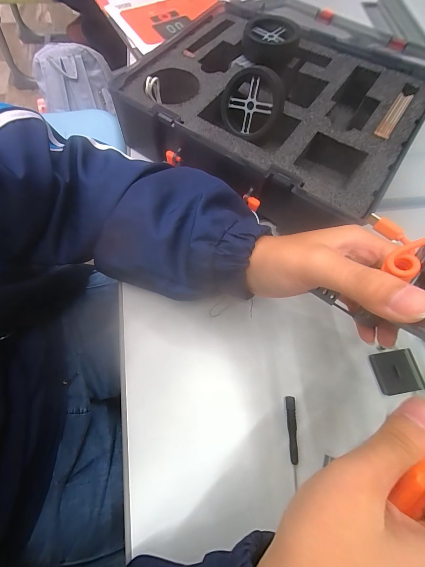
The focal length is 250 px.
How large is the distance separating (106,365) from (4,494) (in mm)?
174

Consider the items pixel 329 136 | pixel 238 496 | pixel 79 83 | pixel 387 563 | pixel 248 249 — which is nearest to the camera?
pixel 387 563

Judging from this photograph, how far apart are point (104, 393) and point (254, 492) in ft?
0.859

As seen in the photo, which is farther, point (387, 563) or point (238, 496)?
point (238, 496)

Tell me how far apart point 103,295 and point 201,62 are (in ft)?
1.156

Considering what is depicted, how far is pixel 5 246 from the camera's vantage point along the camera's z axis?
19.7 cm

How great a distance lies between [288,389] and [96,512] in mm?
287

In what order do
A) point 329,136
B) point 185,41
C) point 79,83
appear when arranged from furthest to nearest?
point 79,83, point 185,41, point 329,136

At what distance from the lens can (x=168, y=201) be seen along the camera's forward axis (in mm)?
213

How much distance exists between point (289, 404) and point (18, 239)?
0.279 metres

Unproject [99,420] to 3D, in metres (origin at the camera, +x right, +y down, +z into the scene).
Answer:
(-0.170, 0.204, 0.370)

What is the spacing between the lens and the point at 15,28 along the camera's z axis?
1.251 m

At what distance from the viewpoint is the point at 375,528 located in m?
0.115

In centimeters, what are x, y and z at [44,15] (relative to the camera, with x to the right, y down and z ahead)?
(-96.9, -153.4, 133.8)

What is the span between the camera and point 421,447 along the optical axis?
0.446 feet

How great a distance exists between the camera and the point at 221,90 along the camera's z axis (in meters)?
0.282

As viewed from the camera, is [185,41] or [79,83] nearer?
[185,41]

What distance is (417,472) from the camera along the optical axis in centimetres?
14.5

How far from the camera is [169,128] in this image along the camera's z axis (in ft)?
0.859

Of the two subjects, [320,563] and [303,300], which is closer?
[320,563]

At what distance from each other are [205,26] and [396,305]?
41.2cm

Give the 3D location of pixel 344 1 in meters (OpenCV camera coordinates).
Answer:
(0.369, -0.798, 0.726)

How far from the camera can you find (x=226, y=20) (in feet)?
1.090
